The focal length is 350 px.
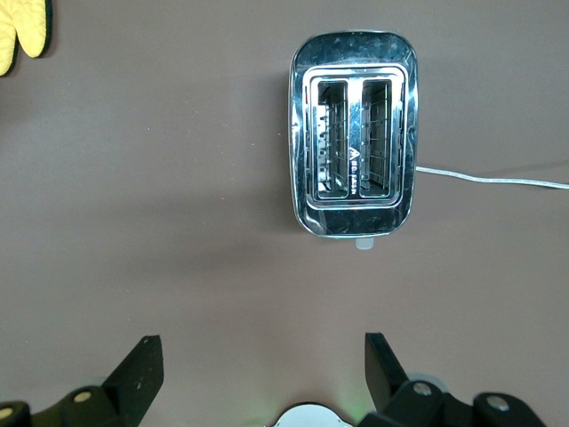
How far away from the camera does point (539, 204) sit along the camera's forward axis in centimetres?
61.0

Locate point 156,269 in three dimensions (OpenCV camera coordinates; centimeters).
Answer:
(-24.4, 10.1, 64.1)

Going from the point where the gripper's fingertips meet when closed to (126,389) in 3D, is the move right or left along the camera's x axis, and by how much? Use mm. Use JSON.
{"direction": "left", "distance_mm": 44}

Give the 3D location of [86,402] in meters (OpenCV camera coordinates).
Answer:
(-0.059, 0.056, 0.101)

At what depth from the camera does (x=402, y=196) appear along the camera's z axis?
1.410 feet

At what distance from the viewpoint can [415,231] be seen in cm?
62.4

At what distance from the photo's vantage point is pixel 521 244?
62.6 cm

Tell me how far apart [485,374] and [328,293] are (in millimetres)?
364

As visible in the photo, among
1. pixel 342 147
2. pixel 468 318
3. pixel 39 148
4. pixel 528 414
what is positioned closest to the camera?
pixel 528 414

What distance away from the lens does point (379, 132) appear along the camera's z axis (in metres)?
0.47

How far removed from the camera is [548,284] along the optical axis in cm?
64.1

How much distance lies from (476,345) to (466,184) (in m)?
0.32

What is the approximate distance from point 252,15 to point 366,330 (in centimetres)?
59.6

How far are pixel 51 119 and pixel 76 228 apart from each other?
0.19 metres

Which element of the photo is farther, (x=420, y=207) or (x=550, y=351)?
(x=550, y=351)

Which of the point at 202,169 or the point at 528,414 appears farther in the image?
the point at 202,169

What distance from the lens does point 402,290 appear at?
647 mm

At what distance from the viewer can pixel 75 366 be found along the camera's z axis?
0.69 meters

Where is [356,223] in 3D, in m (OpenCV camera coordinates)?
(0.088, 0.011, 0.437)

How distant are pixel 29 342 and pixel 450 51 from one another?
3.099 ft

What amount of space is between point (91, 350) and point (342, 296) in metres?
0.51

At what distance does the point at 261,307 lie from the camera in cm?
65.6

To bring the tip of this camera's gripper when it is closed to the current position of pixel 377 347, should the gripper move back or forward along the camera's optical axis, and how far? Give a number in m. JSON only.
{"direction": "back", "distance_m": 0.030}

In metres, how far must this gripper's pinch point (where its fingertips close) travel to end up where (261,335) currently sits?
0.54

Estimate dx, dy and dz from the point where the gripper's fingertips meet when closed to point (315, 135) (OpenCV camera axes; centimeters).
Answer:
(4.5, -15.6, 25.4)

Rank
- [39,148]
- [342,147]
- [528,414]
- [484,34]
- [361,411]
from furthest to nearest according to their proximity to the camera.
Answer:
[361,411] > [39,148] > [484,34] > [342,147] > [528,414]

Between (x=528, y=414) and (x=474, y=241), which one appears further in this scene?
(x=474, y=241)
